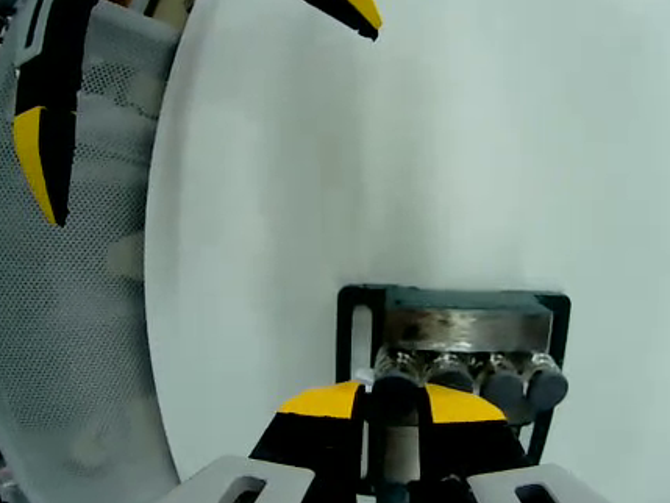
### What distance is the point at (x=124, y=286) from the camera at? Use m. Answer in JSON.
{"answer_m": 0.238}

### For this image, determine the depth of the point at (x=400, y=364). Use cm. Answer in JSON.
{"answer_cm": 13.2}

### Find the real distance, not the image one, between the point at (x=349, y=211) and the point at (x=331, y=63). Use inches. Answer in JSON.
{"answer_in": 3.9}

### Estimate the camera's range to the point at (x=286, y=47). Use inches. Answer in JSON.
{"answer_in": 7.8}

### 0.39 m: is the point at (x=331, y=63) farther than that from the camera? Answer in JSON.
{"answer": false}

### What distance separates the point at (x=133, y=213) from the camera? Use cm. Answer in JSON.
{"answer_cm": 24.0}

